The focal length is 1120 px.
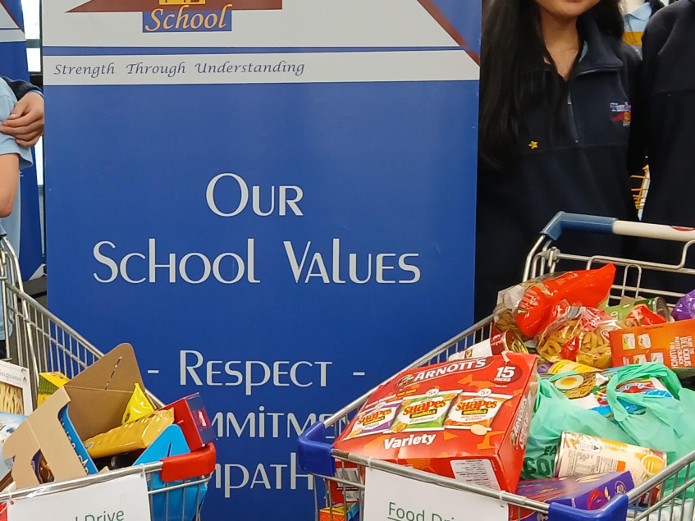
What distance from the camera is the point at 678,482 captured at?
1509 mm

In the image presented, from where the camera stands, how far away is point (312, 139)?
2.12 meters

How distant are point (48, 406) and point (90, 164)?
0.77 meters

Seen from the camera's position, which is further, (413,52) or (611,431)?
(413,52)

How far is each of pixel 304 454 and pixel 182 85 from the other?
86cm

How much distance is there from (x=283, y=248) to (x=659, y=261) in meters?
0.87

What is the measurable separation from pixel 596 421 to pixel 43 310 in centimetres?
92

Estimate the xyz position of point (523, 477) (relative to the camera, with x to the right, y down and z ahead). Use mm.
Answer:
(226, 286, 1543)

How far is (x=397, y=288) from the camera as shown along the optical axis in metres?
2.19

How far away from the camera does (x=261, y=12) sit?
6.76 feet

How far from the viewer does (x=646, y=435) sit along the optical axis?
1.57m

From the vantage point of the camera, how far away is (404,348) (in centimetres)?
221

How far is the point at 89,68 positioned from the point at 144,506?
97 centimetres

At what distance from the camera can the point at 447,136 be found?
7.05 ft

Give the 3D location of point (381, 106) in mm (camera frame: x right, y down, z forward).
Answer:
(60, -288, 2124)

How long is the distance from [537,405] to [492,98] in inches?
36.5

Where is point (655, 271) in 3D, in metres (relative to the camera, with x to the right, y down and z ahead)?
(0.65, 0.02, 2.54)

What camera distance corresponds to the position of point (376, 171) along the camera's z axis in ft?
7.03

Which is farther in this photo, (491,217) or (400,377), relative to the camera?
(491,217)

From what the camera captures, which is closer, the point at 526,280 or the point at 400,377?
the point at 400,377

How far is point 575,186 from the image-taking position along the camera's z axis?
2.40 m
